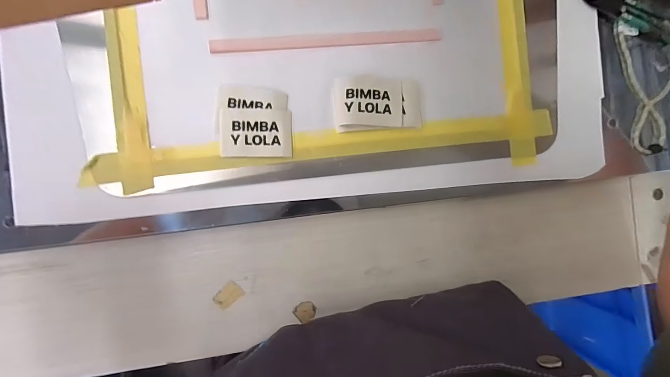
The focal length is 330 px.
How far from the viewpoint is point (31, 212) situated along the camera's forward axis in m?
0.258

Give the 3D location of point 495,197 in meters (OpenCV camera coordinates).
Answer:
(0.155, 0.009, 0.316)

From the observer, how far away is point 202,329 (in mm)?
284

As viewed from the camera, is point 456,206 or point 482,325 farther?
point 456,206

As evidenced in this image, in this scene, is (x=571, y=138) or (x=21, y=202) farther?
(x=571, y=138)

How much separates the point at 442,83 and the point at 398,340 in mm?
216

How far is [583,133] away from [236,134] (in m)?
0.311

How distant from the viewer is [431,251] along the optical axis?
303mm

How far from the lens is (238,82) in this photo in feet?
0.881

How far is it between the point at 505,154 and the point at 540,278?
12.9cm

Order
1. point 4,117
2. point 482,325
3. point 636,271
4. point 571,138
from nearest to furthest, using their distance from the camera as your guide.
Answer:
point 482,325
point 4,117
point 571,138
point 636,271

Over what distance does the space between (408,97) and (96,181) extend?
261 mm

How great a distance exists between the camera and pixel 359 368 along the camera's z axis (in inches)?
7.15

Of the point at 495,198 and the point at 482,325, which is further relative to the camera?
the point at 495,198

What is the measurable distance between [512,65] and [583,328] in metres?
0.394

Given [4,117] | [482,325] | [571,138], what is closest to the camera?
[482,325]

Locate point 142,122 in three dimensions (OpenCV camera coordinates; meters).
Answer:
(-0.155, -0.053, 0.262)

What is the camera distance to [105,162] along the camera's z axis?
10.13 inches

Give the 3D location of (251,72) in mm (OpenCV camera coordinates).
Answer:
(-69, -96, 270)

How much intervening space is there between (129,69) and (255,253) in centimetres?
18.3

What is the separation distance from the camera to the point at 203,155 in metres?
0.269

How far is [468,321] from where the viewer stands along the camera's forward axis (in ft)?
0.706

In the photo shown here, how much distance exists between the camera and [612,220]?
1.087ft
